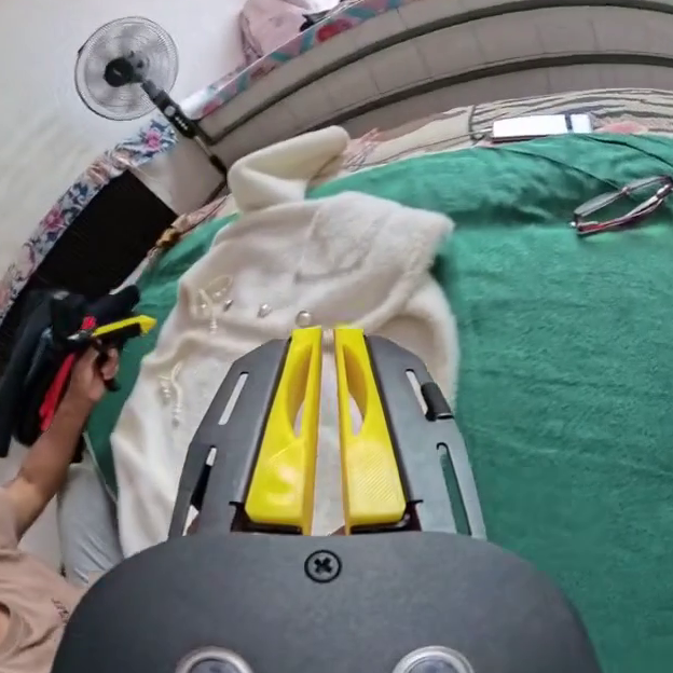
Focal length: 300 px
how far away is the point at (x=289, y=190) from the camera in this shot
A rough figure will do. 53 cm
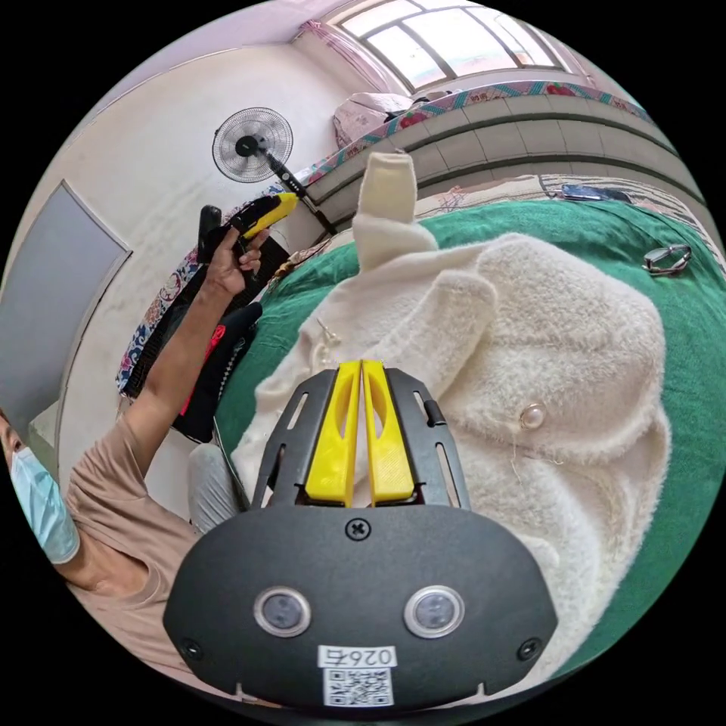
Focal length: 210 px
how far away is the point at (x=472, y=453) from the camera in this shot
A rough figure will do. 16 cm
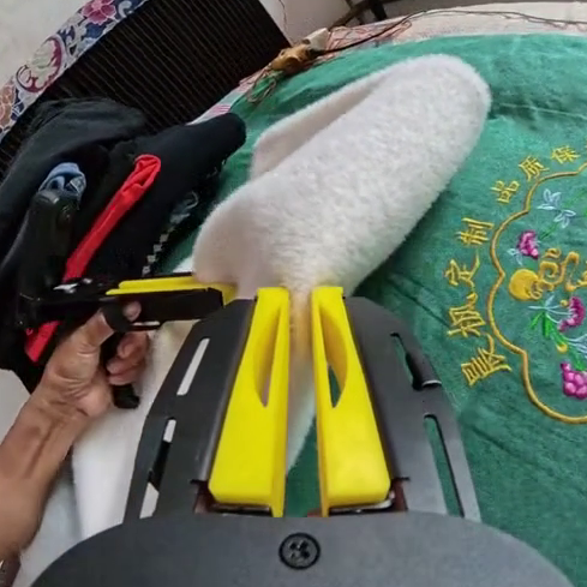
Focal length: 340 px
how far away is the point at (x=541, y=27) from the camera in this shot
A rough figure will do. 33 cm
